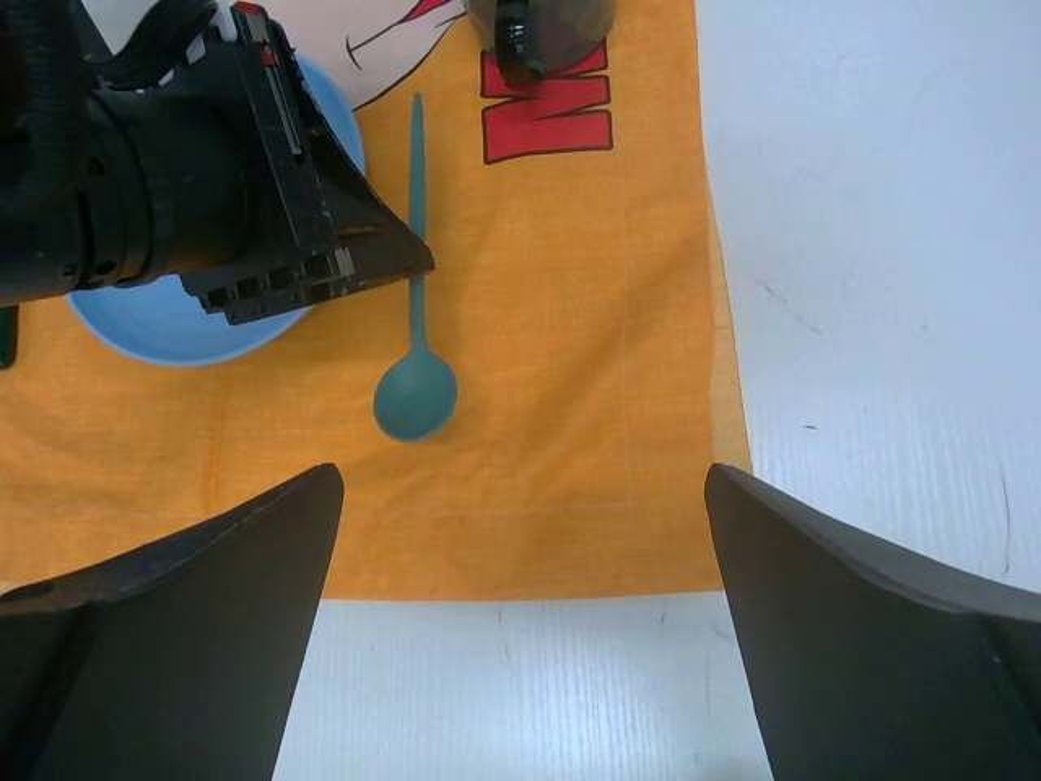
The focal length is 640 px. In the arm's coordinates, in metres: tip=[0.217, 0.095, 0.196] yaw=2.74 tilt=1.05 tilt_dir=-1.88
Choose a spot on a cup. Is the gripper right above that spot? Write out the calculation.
Cup: at (537, 39)
Spot straight below the gripper: (578, 490)
Error right in the image ≈ -0.013 m
Error up in the image ≈ 0.220 m
Image right, in the arm's axes = (cos(yaw), sin(yaw)) = (cos(2.74), sin(2.74)) = (-0.920, 0.391)
Image up, in the arm's axes = (-sin(yaw), cos(yaw)) = (-0.391, -0.920)
Move = error right · image right + error up · image up = -0.013 · (-0.920, 0.391) + 0.220 · (-0.391, -0.920) = (-0.074, -0.207) m
Target = tip + move = (0.217, 0.095) + (-0.074, -0.207) = (0.143, -0.112) m
Distance to move = √((-0.074)² + (-0.207)²) = 0.220 m
Lined up (within 0.02 m)? 0.220 ≥ 0.02, so no
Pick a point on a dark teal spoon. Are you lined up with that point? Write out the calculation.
Dark teal spoon: at (417, 391)
Spot straight below the gripper: (578, 490)
Error right in the image ≈ -0.072 m
Error up in the image ≈ 0.045 m
Image right, in the arm's axes = (cos(yaw), sin(yaw)) = (cos(2.74), sin(2.74)) = (-0.920, 0.391)
Image up, in the arm's axes = (-sin(yaw), cos(yaw)) = (-0.391, -0.920)
Move = error right · image right + error up · image up = -0.072 · (-0.920, 0.391) + 0.045 · (-0.391, -0.920) = (0.049, -0.070) m
Target = tip + move = (0.217, 0.095) + (0.049, -0.070) = (0.266, 0.025) m
Distance to move = √(0.049² + (-0.070)²) = 0.085 m
Lined up (within 0.02 m)? 0.085 ≥ 0.02, so no
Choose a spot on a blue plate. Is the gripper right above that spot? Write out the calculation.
Blue plate: at (153, 321)
Spot straight below the gripper: (578, 490)
Error right in the image ≈ -0.251 m
Error up in the image ≈ 0.099 m
Image right, in the arm's axes = (cos(yaw), sin(yaw)) = (cos(2.74), sin(2.74)) = (-0.920, 0.391)
Image up, in the arm's axes = (-sin(yaw), cos(yaw)) = (-0.391, -0.920)
Move = error right · image right + error up · image up = -0.251 · (-0.920, 0.391) + 0.099 · (-0.391, -0.920) = (0.192, -0.189) m
Target = tip + move = (0.217, 0.095) + (0.192, -0.189) = (0.409, -0.094) m
Distance to move = √(0.192² + (-0.189)²) = 0.269 m
Lined up (within 0.02 m)? 0.269 ≥ 0.02, so no
